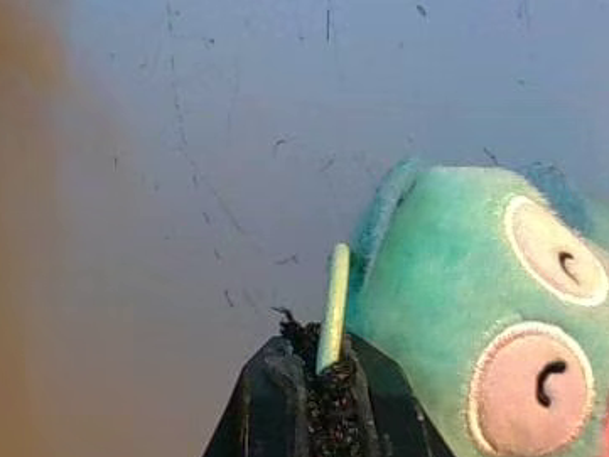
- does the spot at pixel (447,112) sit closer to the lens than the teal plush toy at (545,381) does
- nope
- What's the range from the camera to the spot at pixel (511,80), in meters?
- 0.168 m
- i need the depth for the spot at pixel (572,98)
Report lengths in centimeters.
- 16.3 cm
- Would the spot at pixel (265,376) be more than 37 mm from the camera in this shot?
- yep
